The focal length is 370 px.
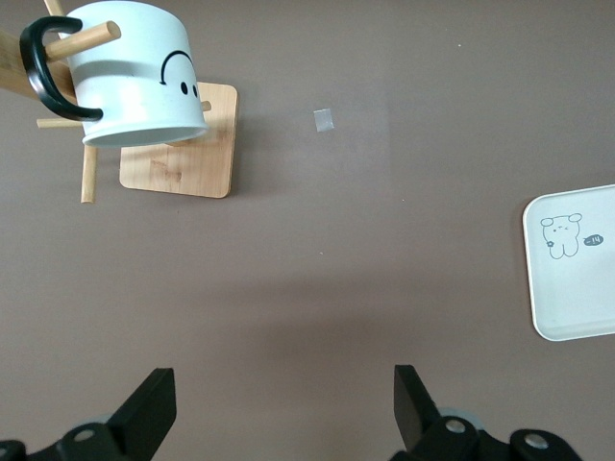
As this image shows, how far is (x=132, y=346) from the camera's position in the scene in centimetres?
57.1

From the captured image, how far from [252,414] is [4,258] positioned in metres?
0.448

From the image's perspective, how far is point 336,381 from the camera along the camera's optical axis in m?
0.568

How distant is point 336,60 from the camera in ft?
1.726

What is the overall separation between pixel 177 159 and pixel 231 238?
0.137m

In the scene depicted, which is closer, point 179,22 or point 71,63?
point 71,63

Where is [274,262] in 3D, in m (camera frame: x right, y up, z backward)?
(-0.054, -0.042, -0.555)

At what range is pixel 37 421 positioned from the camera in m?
0.585

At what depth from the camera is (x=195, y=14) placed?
525mm

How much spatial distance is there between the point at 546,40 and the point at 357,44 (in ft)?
0.863

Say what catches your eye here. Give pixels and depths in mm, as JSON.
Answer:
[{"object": "cup", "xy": [135, 86], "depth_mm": 256}, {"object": "tray", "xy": [577, 279], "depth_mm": 543}]

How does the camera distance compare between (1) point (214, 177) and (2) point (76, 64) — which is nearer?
(2) point (76, 64)

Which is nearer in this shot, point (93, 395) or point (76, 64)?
point (76, 64)

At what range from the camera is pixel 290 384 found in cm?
57.0

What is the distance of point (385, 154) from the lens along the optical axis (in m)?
0.536

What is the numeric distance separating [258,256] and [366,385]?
0.840 feet

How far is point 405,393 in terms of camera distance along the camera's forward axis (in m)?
0.132

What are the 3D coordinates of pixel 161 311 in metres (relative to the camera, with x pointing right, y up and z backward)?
(-0.226, -0.117, -0.565)
